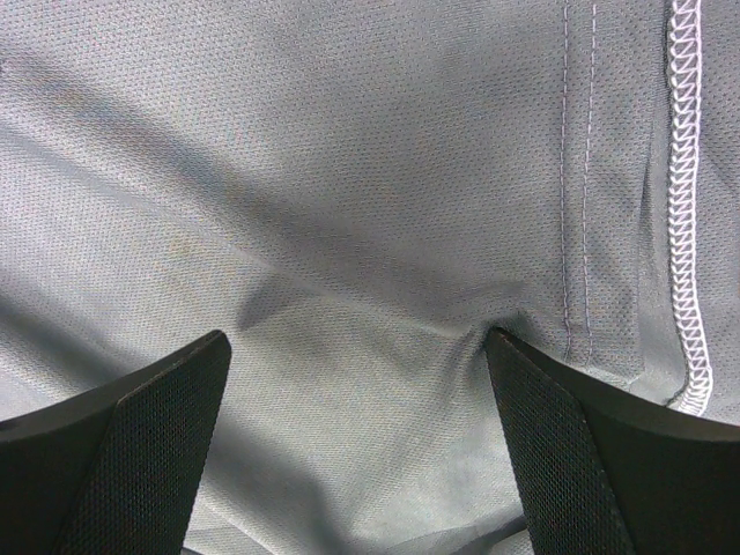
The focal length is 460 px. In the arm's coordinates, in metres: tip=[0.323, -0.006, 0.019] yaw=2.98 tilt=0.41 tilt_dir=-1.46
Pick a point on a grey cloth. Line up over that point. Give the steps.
Grey cloth: at (325, 182)
Spot straight below the gripper: (357, 330)
Error right in the image ≈ -0.007 m
Error up in the image ≈ 0.051 m
Image right, in the arm's axes = (cos(yaw), sin(yaw)) = (cos(2.98), sin(2.98)) = (-0.987, 0.161)
Image up, in the arm's axes = (-sin(yaw), cos(yaw)) = (-0.161, -0.987)
Move = error right × image right + error up × image up = -0.007 × (-0.987, 0.161) + 0.051 × (-0.161, -0.987) = (-0.001, -0.051) m
Target = tip + move = (0.323, -0.006) + (-0.001, -0.051) = (0.322, -0.057) m
Length of the move = √((-0.001)² + (-0.051)²) = 0.051 m
Lined up before moving (within 0.02 m)? 0.051 ≥ 0.02, so no
